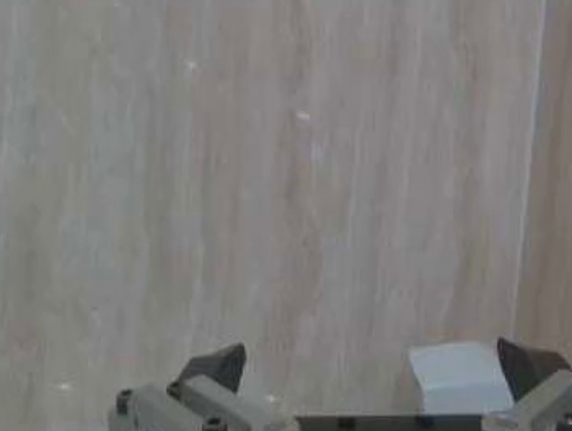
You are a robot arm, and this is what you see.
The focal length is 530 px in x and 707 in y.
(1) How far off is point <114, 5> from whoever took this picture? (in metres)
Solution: 0.632 metres
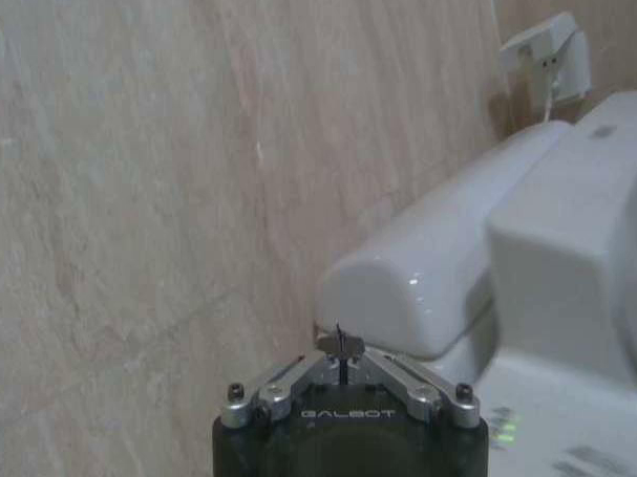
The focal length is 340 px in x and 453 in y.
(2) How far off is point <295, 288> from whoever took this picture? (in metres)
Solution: 0.422 metres
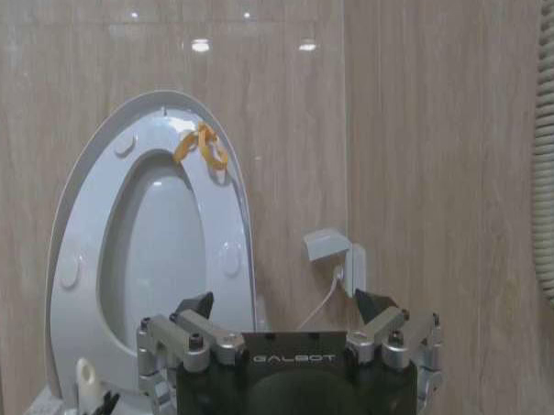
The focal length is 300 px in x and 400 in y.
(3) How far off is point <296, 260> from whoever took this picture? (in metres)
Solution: 0.920 metres
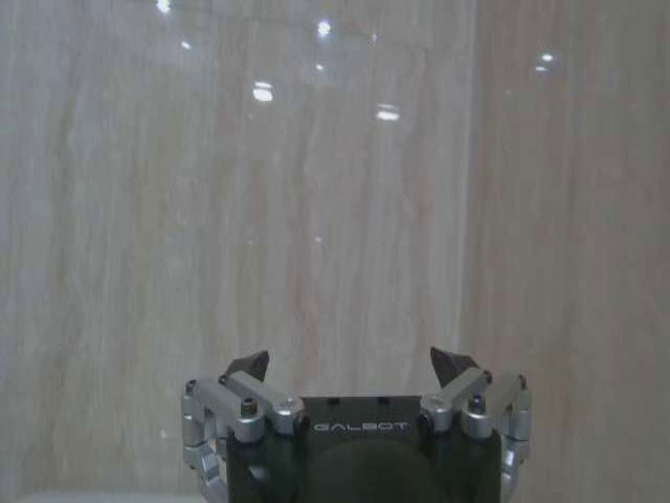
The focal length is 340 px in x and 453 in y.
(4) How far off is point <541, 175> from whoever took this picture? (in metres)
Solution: 0.422 metres
